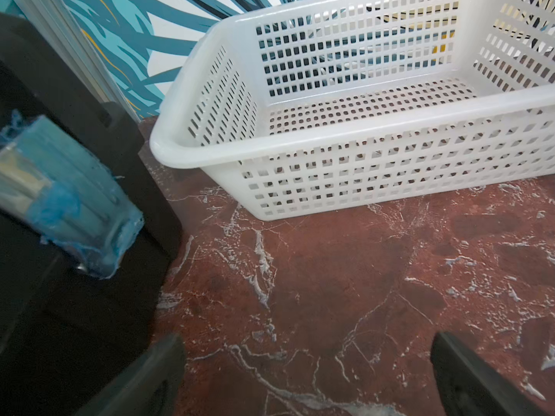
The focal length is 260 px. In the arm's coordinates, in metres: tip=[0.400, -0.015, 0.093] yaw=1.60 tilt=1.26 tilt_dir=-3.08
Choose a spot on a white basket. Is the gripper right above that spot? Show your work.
White basket: pixel (424, 67)
Spot straight below the gripper: (322, 392)
Offset right in the image ≈ 0.159 m
Offset up in the image ≈ 0.339 m
Image right, in the arm's axes = (cos(yaw), sin(yaw)) = (cos(1.60), sin(1.60)) = (-0.029, 1.000)
Image up, in the arm's axes = (-sin(yaw), cos(yaw)) = (-1.000, -0.029)
Move = offset right × image right + offset up × image up = 0.159 × (-0.029, 1.000) + 0.339 × (-1.000, -0.029) = (-0.344, 0.149) m
New position = tip + move = (0.400, -0.015) + (-0.344, 0.149) = (0.056, 0.134) m
Distance to move = √((-0.344)² + 0.149²) = 0.375 m
Lined up (within 0.02 m)? 0.375 ≥ 0.02, so no
